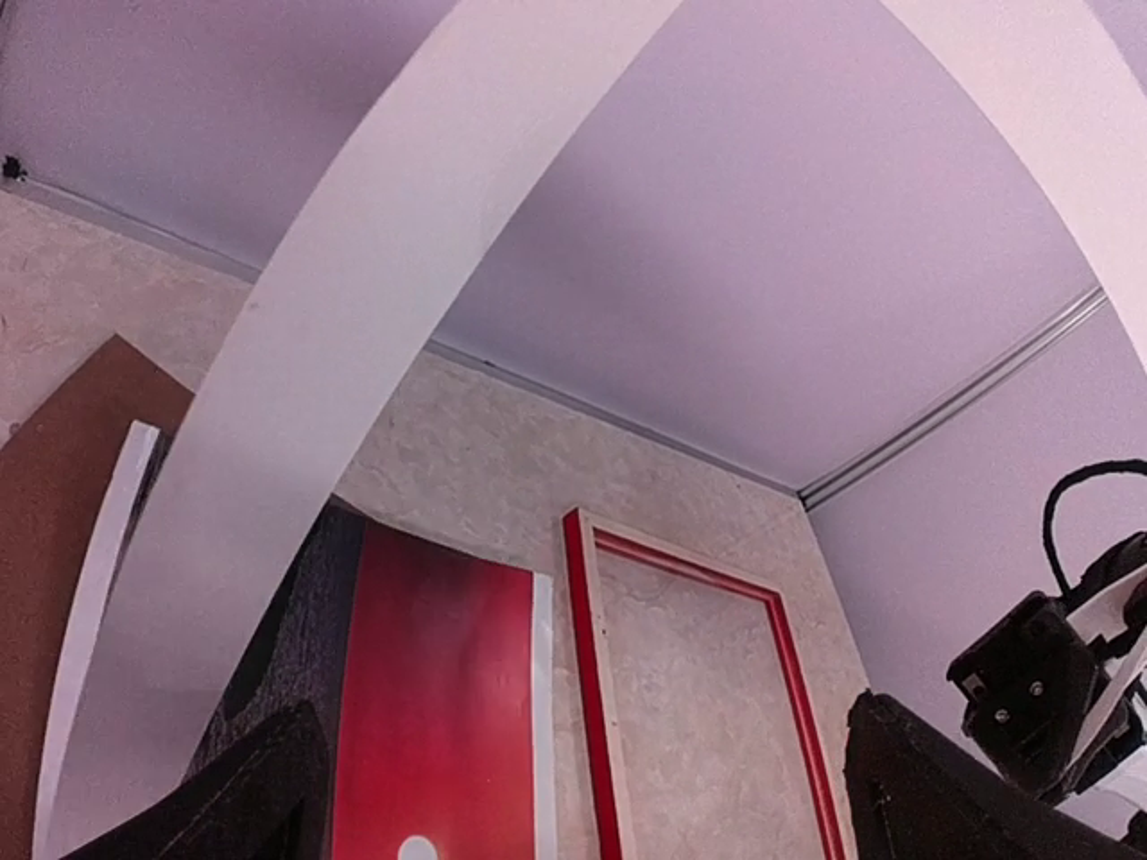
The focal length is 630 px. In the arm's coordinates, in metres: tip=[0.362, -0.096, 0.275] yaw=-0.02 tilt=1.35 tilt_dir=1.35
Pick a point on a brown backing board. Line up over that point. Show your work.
Brown backing board: at (58, 461)
Where the gripper would land: (227, 840)
Error right in the picture ≈ -0.157 m
Error up in the picture ≈ 0.154 m
Picture right, in the arm's axes = (cos(yaw), sin(yaw)) = (cos(-0.02), sin(-0.02)) = (1.000, -0.020)
Picture up, in the arm's axes = (-sin(yaw), cos(yaw)) = (0.020, 1.000)
Move = error right * picture right + error up * picture up = -0.157 * (1.000, -0.020) + 0.154 * (0.020, 1.000) = (-0.154, 0.157) m
New position = tip + move = (0.362, -0.096) + (-0.154, 0.157) = (0.208, 0.061) m
Length of the move = sqrt((-0.154)^2 + 0.157^2) = 0.220 m
Lined up before moving (within 0.02 m)? 0.220 >= 0.02, so no
